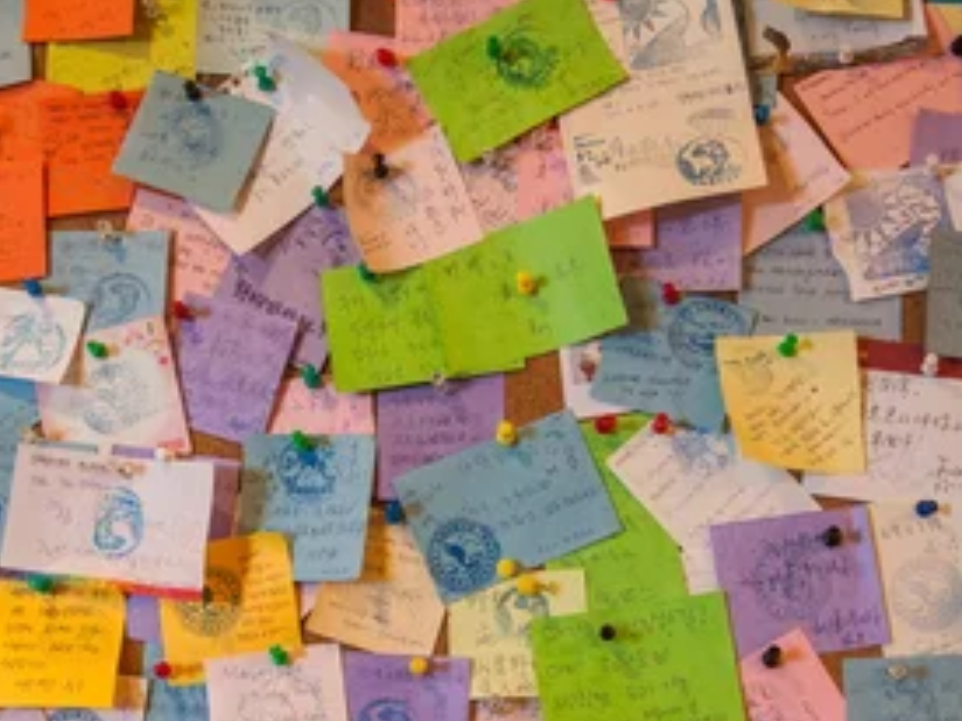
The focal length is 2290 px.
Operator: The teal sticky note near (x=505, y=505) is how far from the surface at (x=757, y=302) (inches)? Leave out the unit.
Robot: 6.2
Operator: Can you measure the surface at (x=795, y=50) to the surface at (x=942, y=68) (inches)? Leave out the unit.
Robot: 2.9
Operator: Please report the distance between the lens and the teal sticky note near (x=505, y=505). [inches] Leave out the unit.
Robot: 44.1
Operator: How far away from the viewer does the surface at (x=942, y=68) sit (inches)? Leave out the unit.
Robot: 44.6
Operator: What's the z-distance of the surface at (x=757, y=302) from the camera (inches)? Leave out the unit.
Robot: 44.2
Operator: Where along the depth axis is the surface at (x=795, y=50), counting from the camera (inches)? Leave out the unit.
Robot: 44.8
